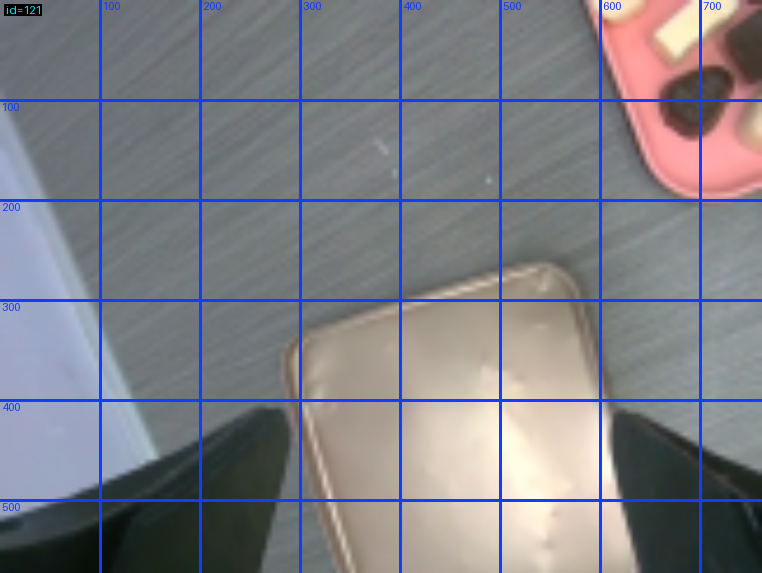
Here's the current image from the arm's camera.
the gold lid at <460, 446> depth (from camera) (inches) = 12.9
